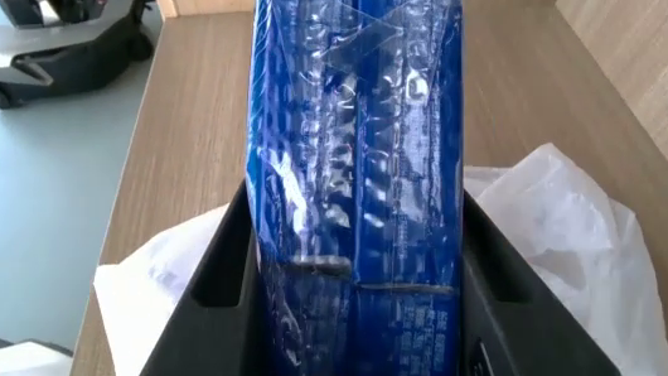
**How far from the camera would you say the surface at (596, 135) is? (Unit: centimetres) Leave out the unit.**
39.8

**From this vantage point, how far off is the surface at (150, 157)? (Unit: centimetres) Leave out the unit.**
37.0

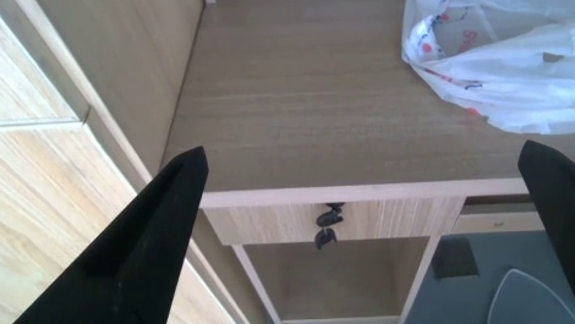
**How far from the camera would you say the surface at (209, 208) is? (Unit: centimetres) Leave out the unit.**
45.3

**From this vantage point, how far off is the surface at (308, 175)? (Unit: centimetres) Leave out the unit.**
39.8

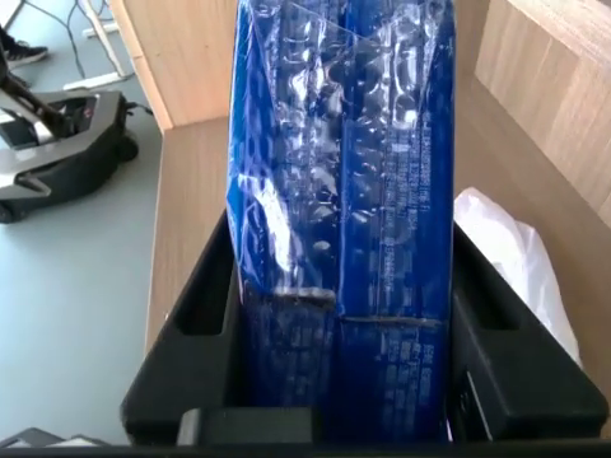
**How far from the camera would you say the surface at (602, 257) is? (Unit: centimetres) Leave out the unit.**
43.5

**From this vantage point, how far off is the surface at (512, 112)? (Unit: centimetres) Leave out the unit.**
57.4

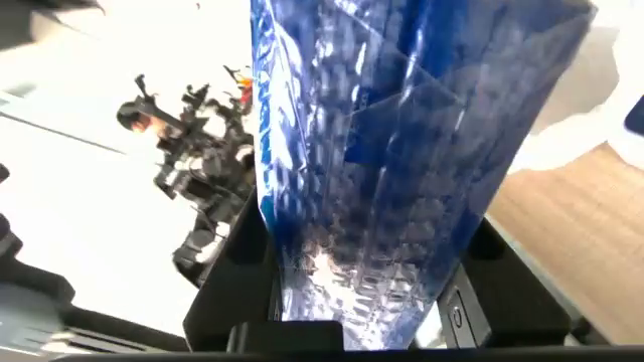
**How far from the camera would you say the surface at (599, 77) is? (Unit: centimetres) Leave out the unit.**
38.1

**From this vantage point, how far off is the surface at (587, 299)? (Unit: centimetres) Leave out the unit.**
32.2

